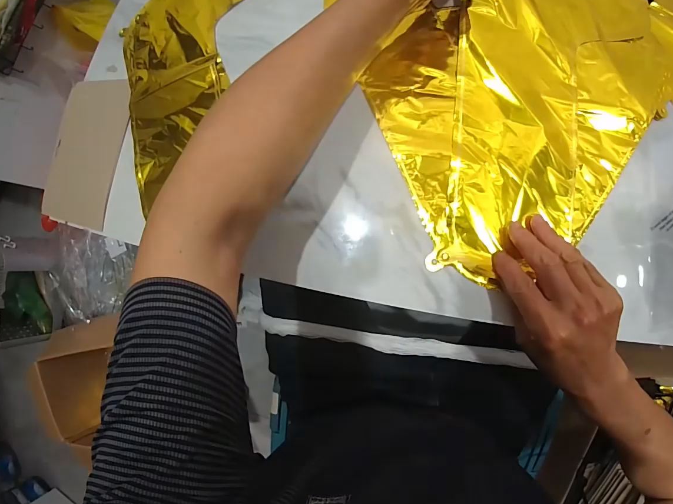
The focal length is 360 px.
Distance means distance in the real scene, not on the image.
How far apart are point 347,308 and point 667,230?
0.482 meters

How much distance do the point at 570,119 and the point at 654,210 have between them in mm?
131

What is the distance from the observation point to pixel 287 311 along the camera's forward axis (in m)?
0.529

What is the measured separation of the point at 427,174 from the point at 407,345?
0.266 metres

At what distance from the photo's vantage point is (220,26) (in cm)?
35.0

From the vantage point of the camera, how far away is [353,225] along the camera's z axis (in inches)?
12.48

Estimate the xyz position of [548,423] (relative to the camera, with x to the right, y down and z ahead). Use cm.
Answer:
(39.6, 33.7, 55.1)

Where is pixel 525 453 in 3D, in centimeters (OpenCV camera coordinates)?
(35.9, 40.4, 56.0)

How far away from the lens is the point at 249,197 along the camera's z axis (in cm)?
21.6

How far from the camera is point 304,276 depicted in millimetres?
324

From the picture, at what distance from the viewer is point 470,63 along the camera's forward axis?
29.1 centimetres

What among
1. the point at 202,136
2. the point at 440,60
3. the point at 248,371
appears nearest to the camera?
the point at 202,136

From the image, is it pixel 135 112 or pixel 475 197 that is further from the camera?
pixel 135 112

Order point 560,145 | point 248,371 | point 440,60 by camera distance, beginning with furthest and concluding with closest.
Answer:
1. point 248,371
2. point 440,60
3. point 560,145

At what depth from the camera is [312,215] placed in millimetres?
324

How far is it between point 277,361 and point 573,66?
1.795 feet

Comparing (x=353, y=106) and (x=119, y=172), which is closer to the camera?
(x=353, y=106)

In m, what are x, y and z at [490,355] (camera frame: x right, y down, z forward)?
(0.210, 0.146, 0.456)

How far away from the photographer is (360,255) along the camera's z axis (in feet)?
1.032

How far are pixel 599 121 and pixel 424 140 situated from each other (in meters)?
0.183

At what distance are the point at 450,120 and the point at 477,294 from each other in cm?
16.0

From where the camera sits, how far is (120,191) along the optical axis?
14.36 inches

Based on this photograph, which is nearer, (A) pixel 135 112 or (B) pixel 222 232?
(B) pixel 222 232
